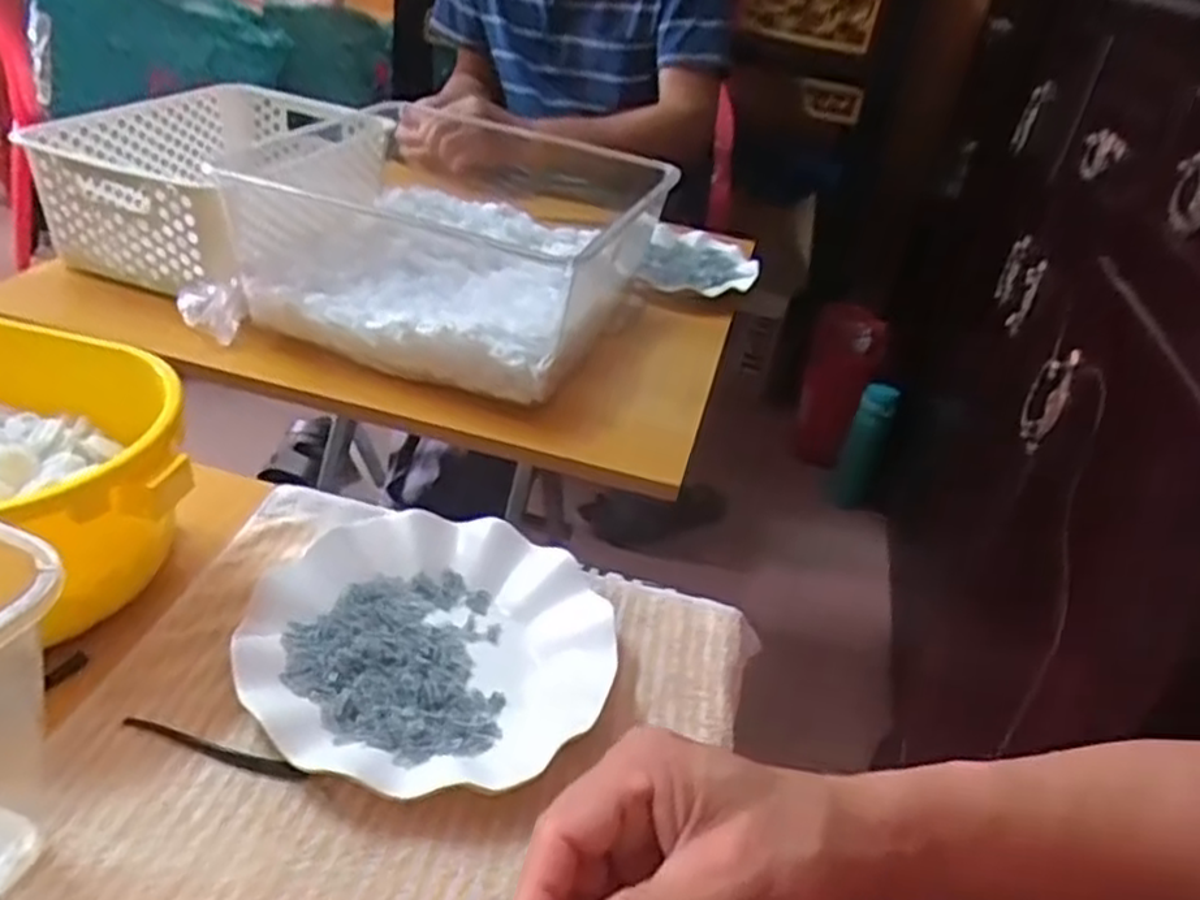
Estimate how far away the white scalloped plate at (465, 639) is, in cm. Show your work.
Edges: (231, 654), (617, 654)
Physical size ≈ 19.9 cm
Size in the image = 617 − 231 = 386 px
Focal length ≈ 900 px
Distance from the camera = focal length × physical size ÷ size in the image = 900 × 19.9 ÷ 386 = 46.4 cm
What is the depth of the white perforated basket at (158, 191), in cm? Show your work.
Edges: (32, 179), (350, 110)
Physical size ≈ 30.8 cm
Size in the image = √((350 − 32)² + (179 − 110)²) = 325 px
Distance from the camera = focal length × physical size ÷ size in the image = 900 × 30.8 ÷ 325 = 85.3 cm
